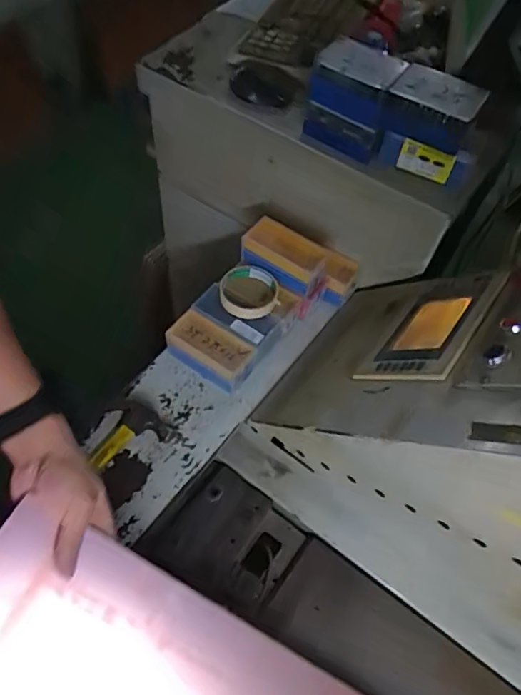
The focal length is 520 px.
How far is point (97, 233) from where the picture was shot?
62.41 inches

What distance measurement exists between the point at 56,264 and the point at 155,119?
86.4 cm

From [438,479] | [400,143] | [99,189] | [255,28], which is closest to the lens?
[438,479]

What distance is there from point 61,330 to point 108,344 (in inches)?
6.10

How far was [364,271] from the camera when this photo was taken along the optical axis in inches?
33.31

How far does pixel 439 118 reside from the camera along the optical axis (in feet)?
2.087

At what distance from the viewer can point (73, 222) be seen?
5.175 ft

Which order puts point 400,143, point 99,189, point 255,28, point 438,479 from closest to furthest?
1. point 438,479
2. point 400,143
3. point 255,28
4. point 99,189

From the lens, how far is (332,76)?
669mm

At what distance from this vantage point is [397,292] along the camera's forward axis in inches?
30.84

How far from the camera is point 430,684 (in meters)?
0.610

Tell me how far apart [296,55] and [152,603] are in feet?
2.544

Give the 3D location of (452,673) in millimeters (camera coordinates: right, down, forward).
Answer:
(231, 393, 625)

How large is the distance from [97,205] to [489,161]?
1.195 meters

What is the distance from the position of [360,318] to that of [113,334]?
1.055 m

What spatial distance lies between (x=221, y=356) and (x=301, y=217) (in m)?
0.287

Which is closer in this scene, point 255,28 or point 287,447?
point 287,447

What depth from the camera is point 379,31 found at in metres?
0.831

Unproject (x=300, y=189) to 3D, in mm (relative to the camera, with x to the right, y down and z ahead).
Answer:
(62, -247, 812)

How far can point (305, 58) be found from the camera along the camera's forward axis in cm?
78.2

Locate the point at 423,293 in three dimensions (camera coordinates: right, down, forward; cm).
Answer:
(22.9, -7.6, 72.9)

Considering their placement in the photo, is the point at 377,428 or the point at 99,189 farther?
the point at 99,189

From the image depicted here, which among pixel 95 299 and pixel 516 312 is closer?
pixel 516 312
